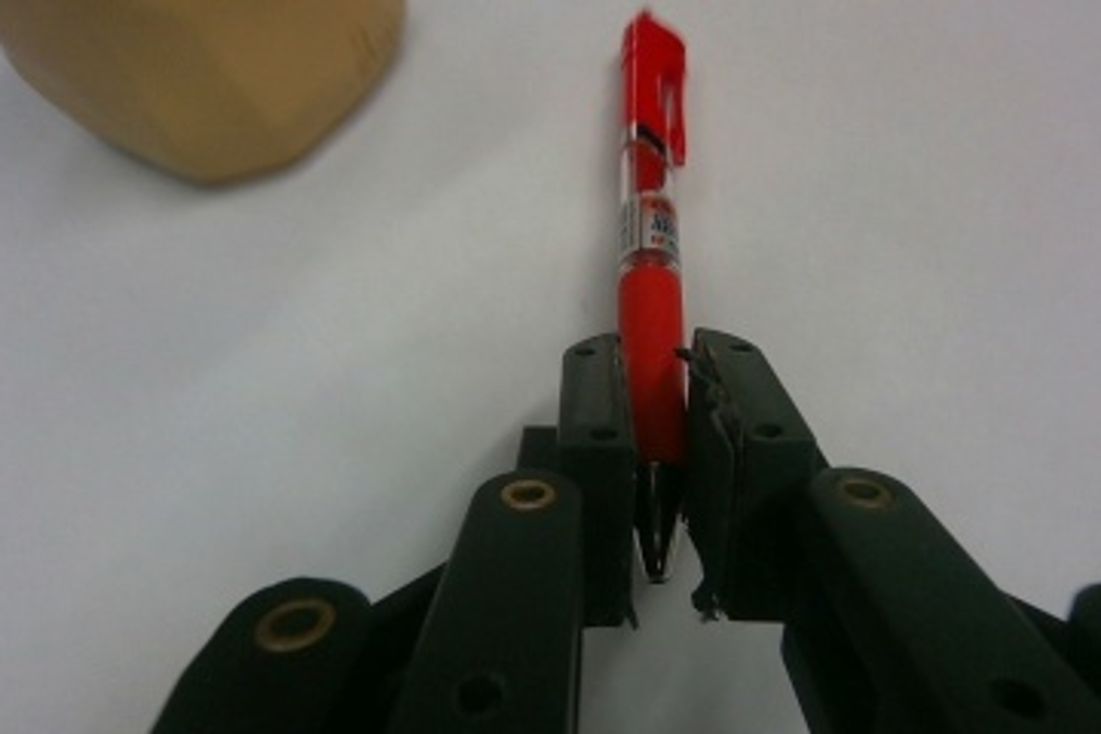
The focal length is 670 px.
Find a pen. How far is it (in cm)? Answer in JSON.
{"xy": [652, 47], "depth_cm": 16.6}
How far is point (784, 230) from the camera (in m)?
0.157
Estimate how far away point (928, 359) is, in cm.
13.9
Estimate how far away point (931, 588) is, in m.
0.059
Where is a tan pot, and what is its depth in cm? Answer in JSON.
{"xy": [212, 84], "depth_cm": 13.0}
